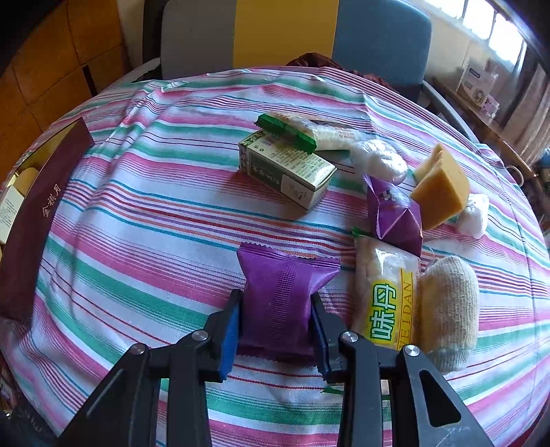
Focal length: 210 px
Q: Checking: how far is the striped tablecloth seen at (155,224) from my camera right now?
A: Its depth is about 14.4 centimetres.
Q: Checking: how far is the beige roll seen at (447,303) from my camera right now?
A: Its depth is about 8.1 centimetres.
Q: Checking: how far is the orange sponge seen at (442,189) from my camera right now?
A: Its depth is about 12.2 centimetres.
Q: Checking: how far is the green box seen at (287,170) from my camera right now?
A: Its depth is about 13.7 centimetres.
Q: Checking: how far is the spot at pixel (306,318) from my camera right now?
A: Its depth is about 9.6 centimetres.
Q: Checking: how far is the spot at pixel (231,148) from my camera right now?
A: Its depth is about 18.7 centimetres.
